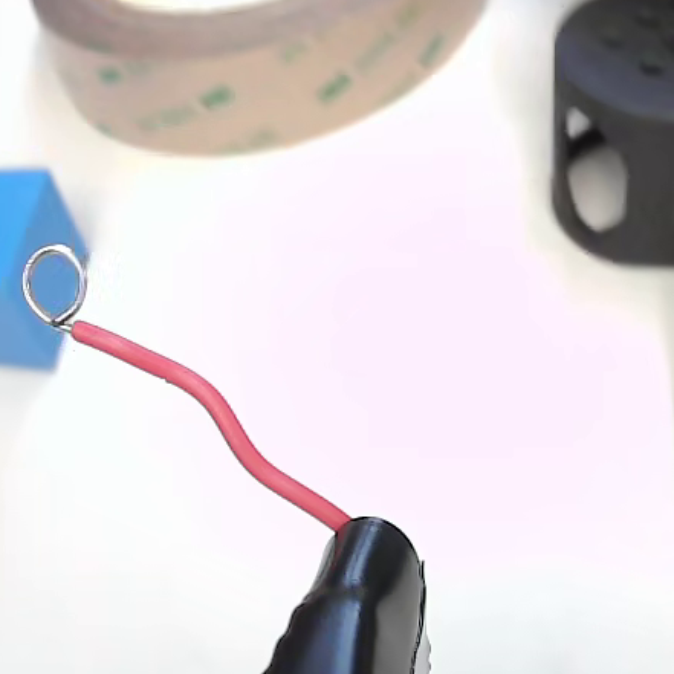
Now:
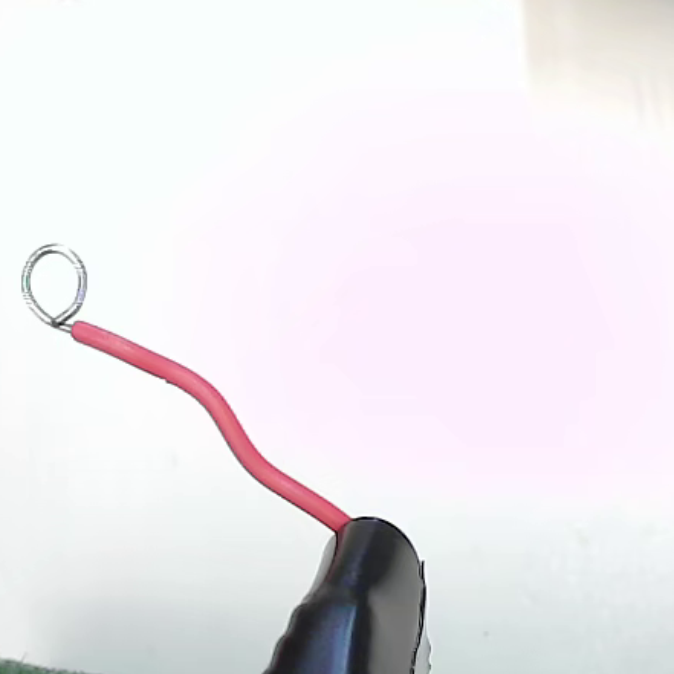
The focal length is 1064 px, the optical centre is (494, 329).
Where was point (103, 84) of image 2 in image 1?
[289, 378]
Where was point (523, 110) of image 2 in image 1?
[670, 423]
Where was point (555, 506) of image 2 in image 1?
out of view
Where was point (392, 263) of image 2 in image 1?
[561, 565]
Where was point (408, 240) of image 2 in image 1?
[575, 545]
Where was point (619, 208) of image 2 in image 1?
out of view
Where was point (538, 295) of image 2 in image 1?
out of view
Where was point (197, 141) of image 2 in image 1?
[385, 444]
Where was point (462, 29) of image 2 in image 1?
[616, 341]
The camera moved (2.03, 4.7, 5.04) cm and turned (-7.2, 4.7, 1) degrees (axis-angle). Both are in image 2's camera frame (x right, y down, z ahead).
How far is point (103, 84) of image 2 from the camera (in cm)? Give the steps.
Match in image 1: (289, 378)
Lens distortion: too large to triangulate
Estimated depth ~ 28.2 cm
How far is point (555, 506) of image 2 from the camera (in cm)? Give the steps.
Match in image 1: out of view, so can't triangulate
Estimated depth ~ 23.6 cm
